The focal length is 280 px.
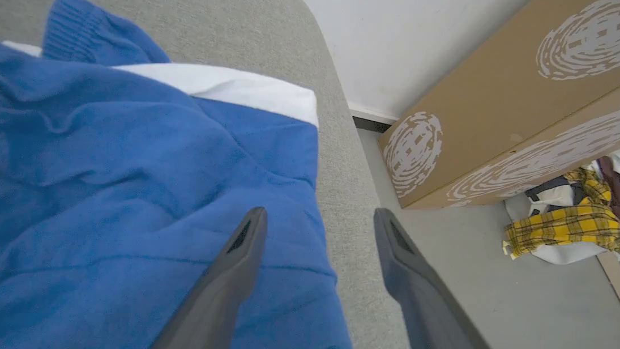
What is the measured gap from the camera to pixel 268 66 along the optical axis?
0.26 metres

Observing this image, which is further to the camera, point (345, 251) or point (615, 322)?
point (615, 322)

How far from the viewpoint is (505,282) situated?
0.81 m

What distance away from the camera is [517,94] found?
1.781 feet

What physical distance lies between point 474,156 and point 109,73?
26.73 inches

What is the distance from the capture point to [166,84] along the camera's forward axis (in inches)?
4.50

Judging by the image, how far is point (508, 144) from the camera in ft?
1.81

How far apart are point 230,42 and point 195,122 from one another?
16.7 centimetres

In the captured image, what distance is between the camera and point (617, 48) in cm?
40.9

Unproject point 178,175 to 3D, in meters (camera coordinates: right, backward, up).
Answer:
(-0.050, -0.107, 0.000)

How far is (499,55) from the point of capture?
22.89 inches

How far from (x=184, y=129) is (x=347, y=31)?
0.57m

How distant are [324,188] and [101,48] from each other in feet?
0.50

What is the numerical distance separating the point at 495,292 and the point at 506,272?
116 millimetres

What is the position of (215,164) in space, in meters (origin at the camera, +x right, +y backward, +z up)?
(-0.039, -0.118, 0.004)

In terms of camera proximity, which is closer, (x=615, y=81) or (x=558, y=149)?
(x=615, y=81)

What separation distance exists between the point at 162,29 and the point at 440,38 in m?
0.63

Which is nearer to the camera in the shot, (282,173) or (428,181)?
(282,173)

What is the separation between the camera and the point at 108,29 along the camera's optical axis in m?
0.12

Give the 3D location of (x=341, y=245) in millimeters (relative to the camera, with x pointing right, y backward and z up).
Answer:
(22, -198, -50)

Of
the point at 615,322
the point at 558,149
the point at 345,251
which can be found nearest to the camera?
the point at 345,251

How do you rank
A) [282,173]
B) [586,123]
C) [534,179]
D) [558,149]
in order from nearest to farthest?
[282,173] < [586,123] < [558,149] < [534,179]

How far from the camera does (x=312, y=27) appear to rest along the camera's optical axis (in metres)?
0.38
